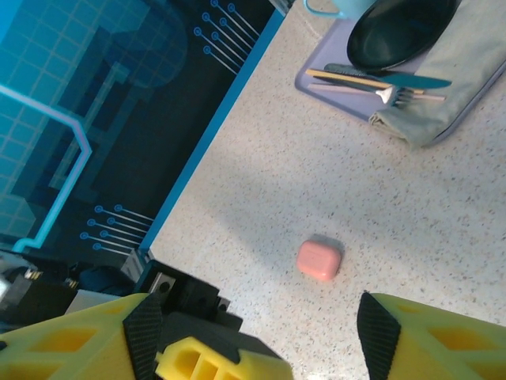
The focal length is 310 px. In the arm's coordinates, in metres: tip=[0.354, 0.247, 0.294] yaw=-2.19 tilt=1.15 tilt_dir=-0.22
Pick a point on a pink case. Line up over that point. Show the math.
Pink case: pixel (319, 260)
Where the gripper would land: (467, 354)
Gap right in the picture: about -0.124 m
Gap up in the picture: about 0.110 m
Picture right, in the arm's axes = (cos(yaw), sin(yaw)) = (cos(-2.19), sin(-2.19)) = (-0.580, -0.814)
Picture up, in the arm's axes = (-sin(yaw), cos(yaw)) = (0.814, -0.580)
Move = gap right * picture right + gap up * picture up = -0.124 * (-0.580, -0.814) + 0.110 * (0.814, -0.580) = (0.161, 0.037) m
Goal = tip + move = (0.354, 0.247) + (0.161, 0.037) = (0.515, 0.284) m
Distance to move = sqrt(0.161^2 + 0.037^2) = 0.165 m
Lined up already (within 0.02 m)? 0.165 >= 0.02, so no
